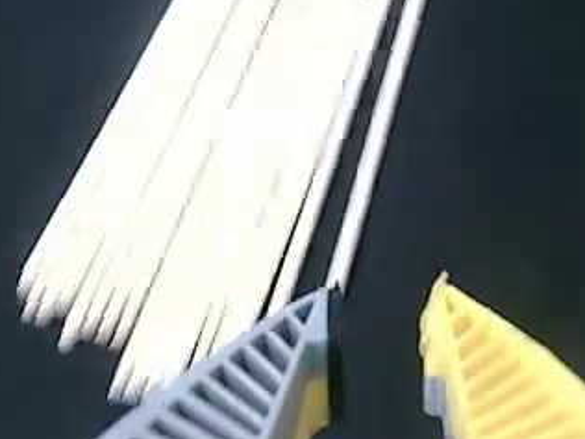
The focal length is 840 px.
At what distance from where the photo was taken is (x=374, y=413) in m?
0.264

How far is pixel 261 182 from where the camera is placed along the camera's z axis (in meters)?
0.300

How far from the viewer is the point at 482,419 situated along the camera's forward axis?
3.89 inches

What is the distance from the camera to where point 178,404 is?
0.103 meters

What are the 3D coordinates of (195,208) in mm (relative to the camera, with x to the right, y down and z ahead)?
(-34, -4, 301)

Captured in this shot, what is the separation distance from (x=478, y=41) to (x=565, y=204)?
0.072m

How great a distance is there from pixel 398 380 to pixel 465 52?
0.122 m

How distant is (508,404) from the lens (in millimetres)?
101

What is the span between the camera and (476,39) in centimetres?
30.5

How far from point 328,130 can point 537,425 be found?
0.702 ft

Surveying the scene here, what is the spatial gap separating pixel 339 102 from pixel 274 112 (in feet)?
0.079

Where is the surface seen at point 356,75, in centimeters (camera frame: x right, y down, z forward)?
(2.3, -5.3, 30.8)

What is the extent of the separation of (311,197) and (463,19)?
0.091 meters

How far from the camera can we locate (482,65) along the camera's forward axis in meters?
0.301

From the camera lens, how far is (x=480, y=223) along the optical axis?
10.96 inches

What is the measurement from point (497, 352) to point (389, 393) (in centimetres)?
16.0

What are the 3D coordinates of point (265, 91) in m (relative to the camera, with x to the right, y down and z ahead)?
(-0.010, -0.048, 0.313)

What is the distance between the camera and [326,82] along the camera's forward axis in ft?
1.015
